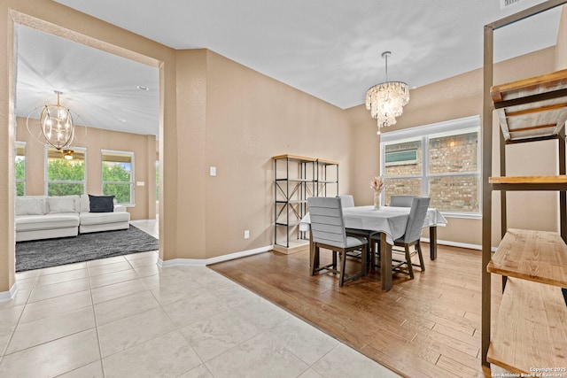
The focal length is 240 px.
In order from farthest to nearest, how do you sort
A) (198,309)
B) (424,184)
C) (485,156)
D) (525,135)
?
(424,184), (198,309), (525,135), (485,156)

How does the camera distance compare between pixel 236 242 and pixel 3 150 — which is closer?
pixel 3 150

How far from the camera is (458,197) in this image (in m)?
4.32

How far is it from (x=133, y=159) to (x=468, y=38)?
804 cm

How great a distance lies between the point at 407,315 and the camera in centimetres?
192

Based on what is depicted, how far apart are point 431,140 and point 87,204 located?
7859mm

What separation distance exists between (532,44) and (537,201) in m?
2.08

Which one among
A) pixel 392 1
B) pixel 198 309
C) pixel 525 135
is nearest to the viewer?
pixel 525 135

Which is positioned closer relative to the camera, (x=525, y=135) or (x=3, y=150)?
(x=525, y=135)

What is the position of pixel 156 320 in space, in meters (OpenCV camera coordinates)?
(-0.97, 1.01, 1.85)

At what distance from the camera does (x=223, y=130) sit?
3.41 m

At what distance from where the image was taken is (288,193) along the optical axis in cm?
413

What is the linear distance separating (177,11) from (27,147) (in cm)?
581

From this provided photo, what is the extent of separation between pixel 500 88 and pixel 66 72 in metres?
5.07

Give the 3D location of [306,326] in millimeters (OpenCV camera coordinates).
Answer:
(166, 1010, 1771)

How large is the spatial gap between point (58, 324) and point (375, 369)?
225 centimetres

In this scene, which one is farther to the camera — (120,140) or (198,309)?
(120,140)

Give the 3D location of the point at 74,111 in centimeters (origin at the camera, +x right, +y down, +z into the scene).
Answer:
(-458, -171, 529)

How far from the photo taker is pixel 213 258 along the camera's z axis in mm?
3291

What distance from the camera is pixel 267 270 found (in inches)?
118

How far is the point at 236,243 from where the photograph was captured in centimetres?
356

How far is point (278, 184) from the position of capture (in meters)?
4.21

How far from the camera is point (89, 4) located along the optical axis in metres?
2.44
